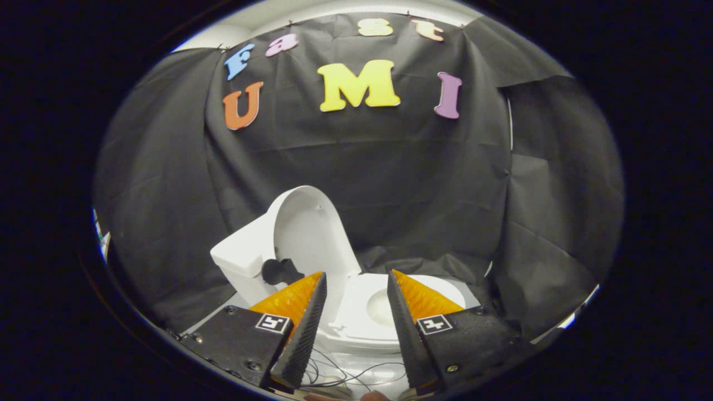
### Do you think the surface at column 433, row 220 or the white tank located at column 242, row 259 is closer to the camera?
the white tank located at column 242, row 259

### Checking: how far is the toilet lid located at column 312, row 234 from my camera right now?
approximately 48 cm

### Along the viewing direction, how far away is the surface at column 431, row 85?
approximately 66 cm

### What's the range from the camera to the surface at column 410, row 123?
approximately 79 cm

